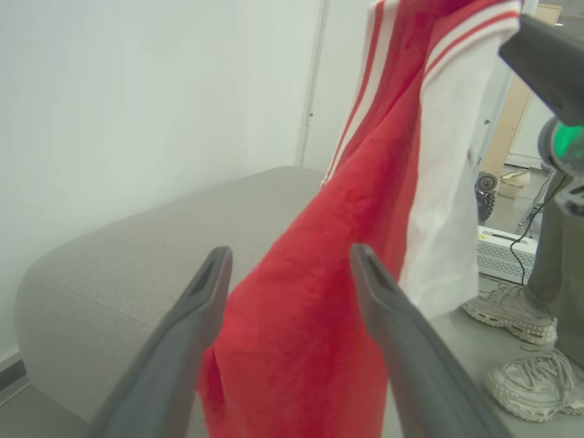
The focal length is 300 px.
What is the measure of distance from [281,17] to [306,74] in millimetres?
310

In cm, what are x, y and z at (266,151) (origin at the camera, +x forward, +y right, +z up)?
(127.3, -10.4, 28.6)

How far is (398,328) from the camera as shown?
0.236 ft

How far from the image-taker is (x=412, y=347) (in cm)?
6.7

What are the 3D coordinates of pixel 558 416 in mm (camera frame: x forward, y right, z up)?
(654, 656, -486)

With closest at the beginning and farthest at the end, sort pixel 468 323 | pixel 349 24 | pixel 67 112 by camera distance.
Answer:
1. pixel 67 112
2. pixel 468 323
3. pixel 349 24

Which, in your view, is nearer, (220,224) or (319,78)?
(220,224)

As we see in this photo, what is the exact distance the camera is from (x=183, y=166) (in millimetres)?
896

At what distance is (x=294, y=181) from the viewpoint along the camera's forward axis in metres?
1.014

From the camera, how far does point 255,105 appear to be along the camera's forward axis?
1.095 m

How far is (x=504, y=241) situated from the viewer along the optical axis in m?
1.255

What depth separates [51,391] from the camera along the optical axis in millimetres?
455

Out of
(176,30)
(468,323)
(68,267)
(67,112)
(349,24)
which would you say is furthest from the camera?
(349,24)

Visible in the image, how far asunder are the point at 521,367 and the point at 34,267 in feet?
3.401

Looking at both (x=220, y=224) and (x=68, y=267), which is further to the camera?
(x=220, y=224)

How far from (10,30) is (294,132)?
3.571 ft

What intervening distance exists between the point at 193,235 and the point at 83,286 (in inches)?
7.37

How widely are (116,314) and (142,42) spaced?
0.595m

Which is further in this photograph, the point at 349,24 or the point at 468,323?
the point at 349,24

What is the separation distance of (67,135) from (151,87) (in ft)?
0.751

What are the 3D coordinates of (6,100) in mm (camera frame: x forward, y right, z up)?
(479, -471, 198)

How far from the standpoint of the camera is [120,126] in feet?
2.247

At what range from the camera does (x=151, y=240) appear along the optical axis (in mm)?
503
